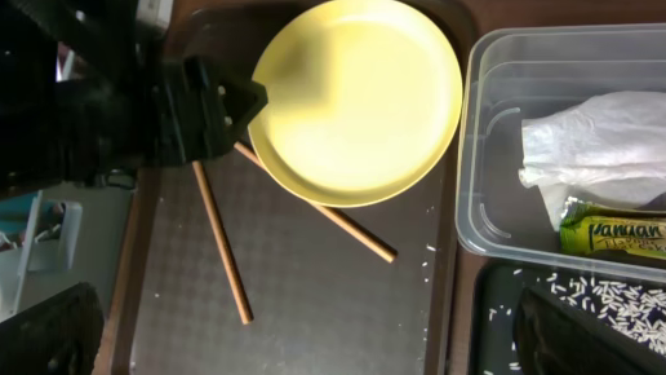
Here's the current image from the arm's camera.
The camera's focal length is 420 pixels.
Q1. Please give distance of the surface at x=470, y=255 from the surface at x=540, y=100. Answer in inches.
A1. Roughly 5.1 inches.

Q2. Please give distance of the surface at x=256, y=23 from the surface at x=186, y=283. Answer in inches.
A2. Roughly 10.3 inches.

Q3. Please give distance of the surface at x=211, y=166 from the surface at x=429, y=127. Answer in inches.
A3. Roughly 8.1 inches.

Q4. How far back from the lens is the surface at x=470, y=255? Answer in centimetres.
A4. Roughly 33.2 centimetres.

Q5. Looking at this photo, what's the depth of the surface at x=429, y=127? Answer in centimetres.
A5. Roughly 34.8 centimetres.

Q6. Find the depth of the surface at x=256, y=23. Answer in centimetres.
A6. Roughly 40.8 centimetres.

